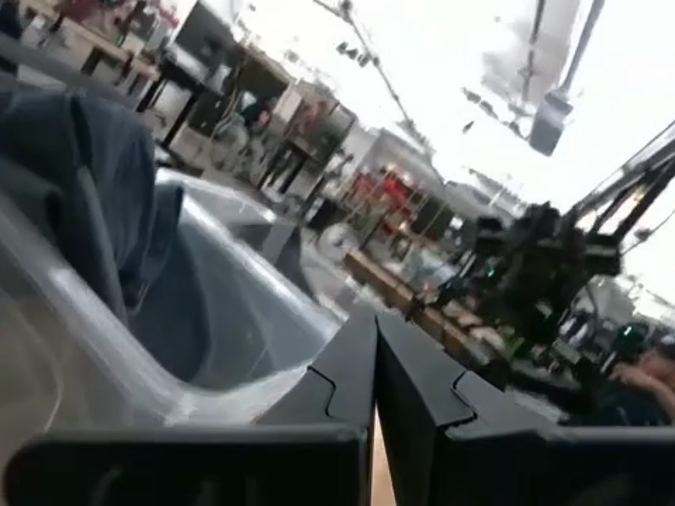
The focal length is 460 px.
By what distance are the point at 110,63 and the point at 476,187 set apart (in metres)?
3.17

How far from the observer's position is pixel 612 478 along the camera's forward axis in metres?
0.04

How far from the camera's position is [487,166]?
400.8 cm

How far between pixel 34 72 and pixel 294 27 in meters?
2.18

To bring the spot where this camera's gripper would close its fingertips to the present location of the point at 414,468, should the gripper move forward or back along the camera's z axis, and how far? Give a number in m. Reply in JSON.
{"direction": "back", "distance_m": 0.038}

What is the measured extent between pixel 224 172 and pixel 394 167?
5.352ft

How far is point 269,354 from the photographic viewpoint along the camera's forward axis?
351 mm

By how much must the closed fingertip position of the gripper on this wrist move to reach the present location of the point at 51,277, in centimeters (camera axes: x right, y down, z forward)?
(-12.9, -1.0, 7.8)

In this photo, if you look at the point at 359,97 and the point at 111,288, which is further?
the point at 359,97

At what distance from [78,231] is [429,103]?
4.18 m

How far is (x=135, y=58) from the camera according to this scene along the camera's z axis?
3.53 meters

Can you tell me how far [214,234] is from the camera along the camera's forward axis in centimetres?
37.9

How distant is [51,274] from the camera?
0.616ft

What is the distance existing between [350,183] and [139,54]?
203.8cm

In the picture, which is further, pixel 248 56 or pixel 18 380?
pixel 248 56

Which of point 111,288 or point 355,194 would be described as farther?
point 355,194

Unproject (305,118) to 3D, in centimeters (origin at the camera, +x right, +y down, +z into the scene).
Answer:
(-29.5, -125.5, 426.9)

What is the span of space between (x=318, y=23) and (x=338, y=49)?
310 mm

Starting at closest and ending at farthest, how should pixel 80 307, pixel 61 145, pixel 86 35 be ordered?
pixel 80 307 → pixel 61 145 → pixel 86 35

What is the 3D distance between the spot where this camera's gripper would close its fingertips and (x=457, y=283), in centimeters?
187.6

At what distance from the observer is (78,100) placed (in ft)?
0.74

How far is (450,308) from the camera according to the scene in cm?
182.5

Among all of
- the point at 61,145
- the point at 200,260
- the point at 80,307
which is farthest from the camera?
the point at 200,260

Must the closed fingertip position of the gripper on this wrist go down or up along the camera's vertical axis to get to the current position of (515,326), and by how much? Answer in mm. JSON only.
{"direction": "down", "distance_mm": 94}

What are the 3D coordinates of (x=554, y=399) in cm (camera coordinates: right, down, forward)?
(38.5, 26.0, 79.8)

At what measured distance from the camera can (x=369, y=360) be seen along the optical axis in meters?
0.08

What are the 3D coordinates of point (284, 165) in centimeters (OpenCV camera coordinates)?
(-50.1, -83.6, 434.5)
